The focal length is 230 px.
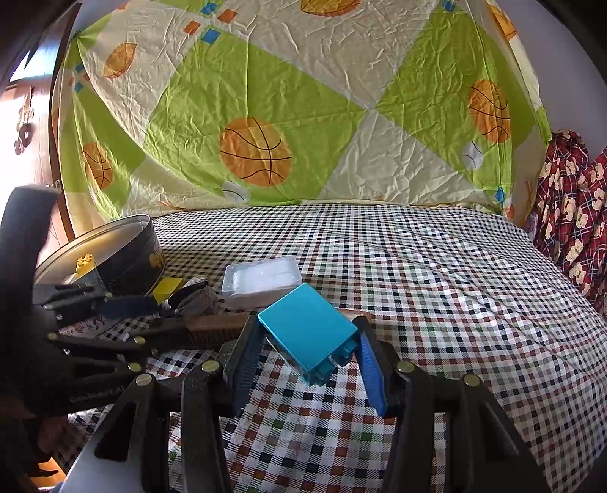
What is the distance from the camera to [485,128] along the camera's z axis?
13.55 inches

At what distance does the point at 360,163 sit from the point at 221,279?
354 millimetres

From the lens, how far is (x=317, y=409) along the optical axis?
12.8 cm

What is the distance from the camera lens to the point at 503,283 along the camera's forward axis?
8.68 inches

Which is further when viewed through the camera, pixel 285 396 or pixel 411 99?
pixel 411 99

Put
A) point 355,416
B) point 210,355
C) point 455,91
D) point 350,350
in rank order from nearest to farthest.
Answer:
point 350,350, point 355,416, point 210,355, point 455,91

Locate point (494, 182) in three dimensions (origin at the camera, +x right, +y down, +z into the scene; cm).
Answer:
(44.4, -18.7, 39.3)

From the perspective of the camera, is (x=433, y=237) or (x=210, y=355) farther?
(x=433, y=237)

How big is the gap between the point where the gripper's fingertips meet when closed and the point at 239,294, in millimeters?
105

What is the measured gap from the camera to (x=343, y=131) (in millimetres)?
407

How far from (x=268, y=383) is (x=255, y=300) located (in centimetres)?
8.7

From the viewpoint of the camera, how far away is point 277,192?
1.620ft

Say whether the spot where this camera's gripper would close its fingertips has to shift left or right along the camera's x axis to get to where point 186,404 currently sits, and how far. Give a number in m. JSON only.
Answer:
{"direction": "left", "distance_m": 0.036}

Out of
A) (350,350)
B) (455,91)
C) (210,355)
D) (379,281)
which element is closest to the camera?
(350,350)

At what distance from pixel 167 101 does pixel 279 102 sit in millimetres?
271

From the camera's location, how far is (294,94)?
1.221ft

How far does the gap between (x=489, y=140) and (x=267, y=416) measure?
2.047 feet

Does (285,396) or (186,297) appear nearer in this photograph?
(285,396)

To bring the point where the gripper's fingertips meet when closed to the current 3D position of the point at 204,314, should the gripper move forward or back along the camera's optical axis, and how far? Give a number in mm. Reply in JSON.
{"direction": "forward", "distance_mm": 60}

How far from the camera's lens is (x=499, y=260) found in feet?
0.85

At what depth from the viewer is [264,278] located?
0.23 meters

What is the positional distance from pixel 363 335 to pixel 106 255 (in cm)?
48.4

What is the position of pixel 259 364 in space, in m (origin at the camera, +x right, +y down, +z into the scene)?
(-0.035, 0.078, 0.161)

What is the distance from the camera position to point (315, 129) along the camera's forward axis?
0.41 m

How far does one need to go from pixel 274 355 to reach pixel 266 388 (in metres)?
0.03

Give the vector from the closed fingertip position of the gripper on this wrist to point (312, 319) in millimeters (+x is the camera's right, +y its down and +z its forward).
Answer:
(2, -10, -24)

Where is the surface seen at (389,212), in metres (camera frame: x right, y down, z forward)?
(0.167, -0.098, 0.440)
